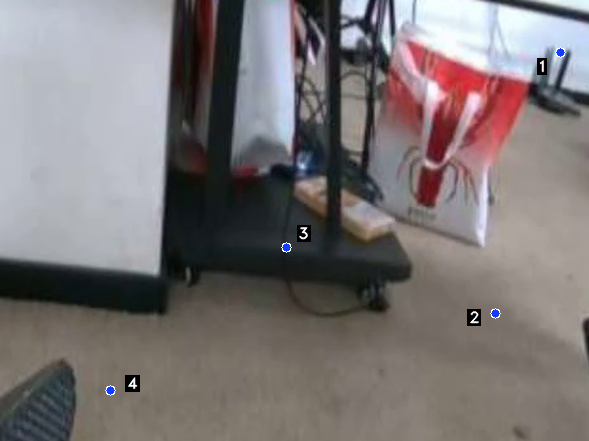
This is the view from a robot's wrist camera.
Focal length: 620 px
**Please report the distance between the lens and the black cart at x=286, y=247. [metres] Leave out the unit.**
0.991

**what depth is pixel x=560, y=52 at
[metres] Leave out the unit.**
3.071

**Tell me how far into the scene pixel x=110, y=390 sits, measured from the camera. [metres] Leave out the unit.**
0.756

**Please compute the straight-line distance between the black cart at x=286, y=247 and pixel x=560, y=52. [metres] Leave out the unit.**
2.527

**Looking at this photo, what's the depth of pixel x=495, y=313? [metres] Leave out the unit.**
1.131

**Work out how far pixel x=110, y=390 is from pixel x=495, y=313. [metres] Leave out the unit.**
0.707

